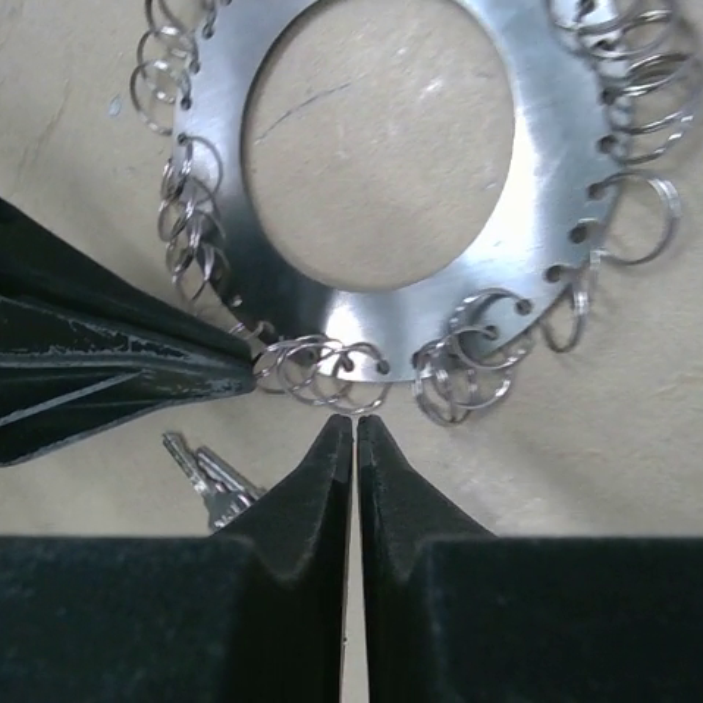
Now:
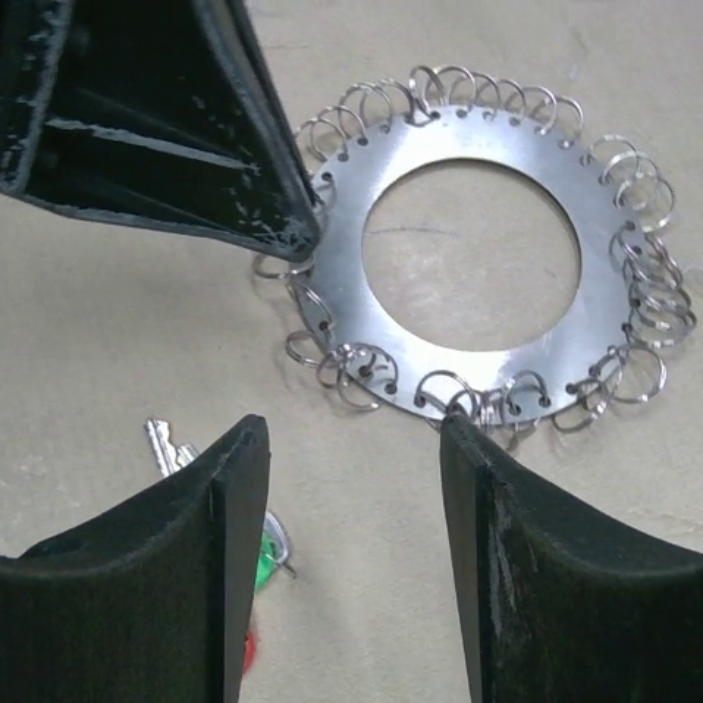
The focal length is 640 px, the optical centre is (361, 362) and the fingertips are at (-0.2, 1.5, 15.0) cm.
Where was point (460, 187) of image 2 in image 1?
[331, 14]
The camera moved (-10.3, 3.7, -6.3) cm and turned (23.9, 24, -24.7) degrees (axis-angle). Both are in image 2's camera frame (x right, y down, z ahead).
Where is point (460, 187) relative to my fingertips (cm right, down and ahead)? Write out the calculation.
Same point in image 1: (331, 14)
Lens distortion: small
With the camera's turn undone = (331, 14) rotated by (-23.9, -24, 24.7) degrees = (159, 256)
Parallax in x = 159 - 460 = -301 px
Pixels from centre = 159 - 361 = -202 px
Depth = (focal length · move right - pixels from centre · move ahead) / parallax = (640 · (-10.3) - (-202) · (-6.3)) / (-301) = (-6592 - 1272.6) / (-301) = -7864.6 / (-301) = 26.1 cm
Right of the camera = (x - centre x) · depth / focal length = (460 - 361) · 26.1 / 640 = 4.0 cm
Down from the camera = (y - centre y) · depth / focal length = (187 - 362) · 26.1 / 640 = -7.1 cm
From the fingertips = (right, down, depth) - fingertips = (4.0, -7.1, 26.1) - (-0.2, 1.5, 15.0) = (4.2, -8.6, 11.1) cm
If I closed now, would that point be between the fingertips? no
